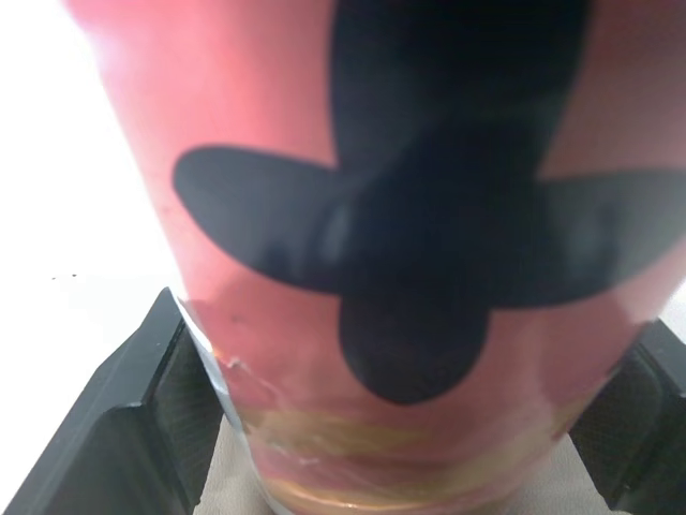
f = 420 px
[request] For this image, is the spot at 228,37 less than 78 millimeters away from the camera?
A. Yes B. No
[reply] A.
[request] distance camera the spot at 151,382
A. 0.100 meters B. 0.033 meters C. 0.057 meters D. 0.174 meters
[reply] C.
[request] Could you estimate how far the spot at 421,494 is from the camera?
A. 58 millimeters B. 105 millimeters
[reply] A.
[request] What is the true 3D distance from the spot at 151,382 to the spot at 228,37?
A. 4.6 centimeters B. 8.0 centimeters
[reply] A.
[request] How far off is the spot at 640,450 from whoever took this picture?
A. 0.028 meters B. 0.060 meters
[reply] B.
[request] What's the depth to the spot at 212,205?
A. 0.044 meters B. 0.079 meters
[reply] A.
